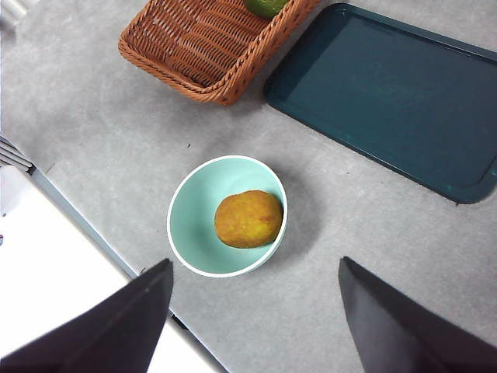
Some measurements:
Please report the left/right offset of the orange-brown fruit seen at [249, 220] from the gripper. Give it in centimeters. Answer in JSON. Use signs: + is left.
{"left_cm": 0.5}
how much sideways and how much vertical for the gripper to target the brown wicker basket seen at [210, 42]
Give it in centimeters. Answer in JSON. Use signs: + is left and down.
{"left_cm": 6.0, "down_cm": -8.1}
Estimate the vertical offset, in the gripper's own frame, from the end-effector axis to the plate seen at [388, 93]. Give it in centimeters. Answer in JSON. Positive means down.
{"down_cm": -2.7}
left or right of the jaws: the teal bowl seen at [185, 226]
Answer in JSON.
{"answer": "left"}
Identify whether the plate seen at [388, 93] is left or right of the gripper in the image. Answer in JSON.
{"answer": "right"}
how far ahead along the gripper direction is the orange-brown fruit seen at [249, 220]
Give it in centimeters. Answer in JSON.
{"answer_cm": 18.8}
